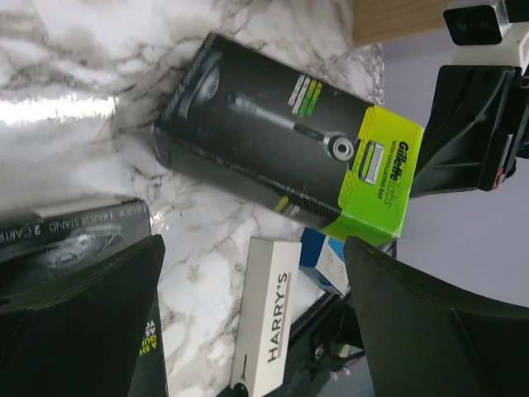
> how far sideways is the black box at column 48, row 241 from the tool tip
Left by 9.6 cm.
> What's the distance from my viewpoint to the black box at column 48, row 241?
15.1 cm.
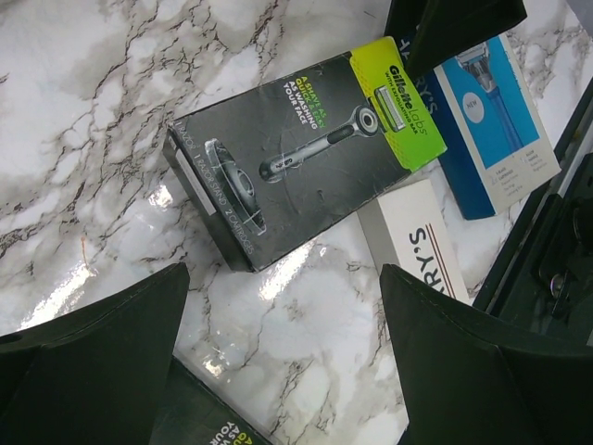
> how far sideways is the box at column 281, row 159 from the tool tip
Left by 0.4 cm.
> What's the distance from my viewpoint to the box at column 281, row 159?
21.9 cm.
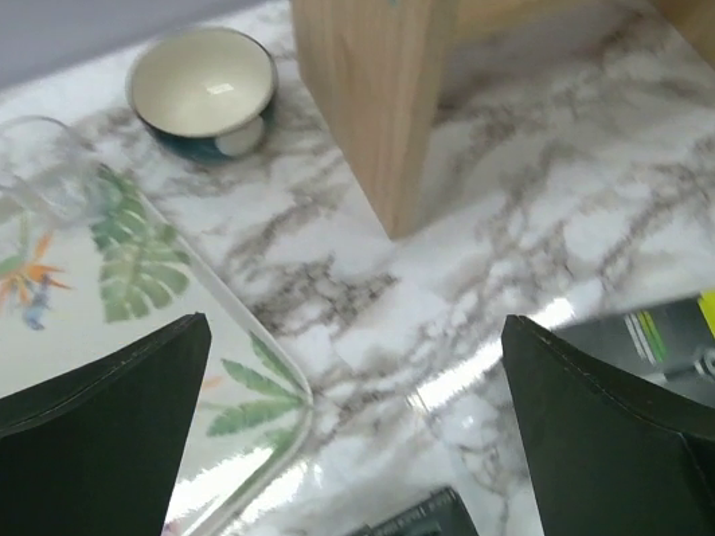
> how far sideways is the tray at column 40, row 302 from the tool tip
Left by 24.4 cm.
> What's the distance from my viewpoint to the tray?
38.8 cm.
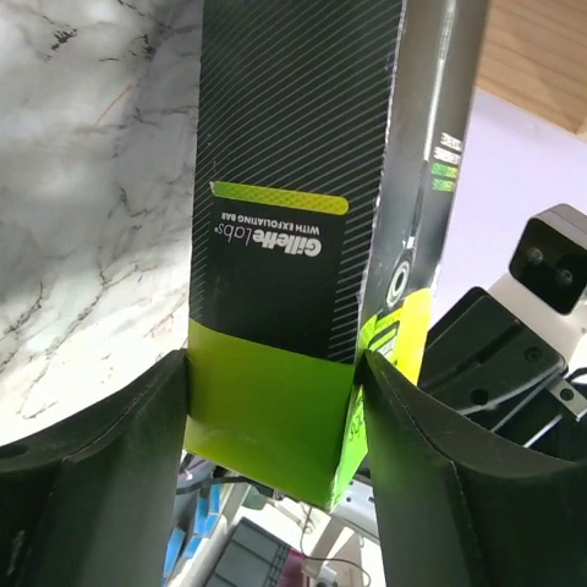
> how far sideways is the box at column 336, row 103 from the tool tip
Right by 1.5 cm.
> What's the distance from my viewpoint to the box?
11.2 cm.
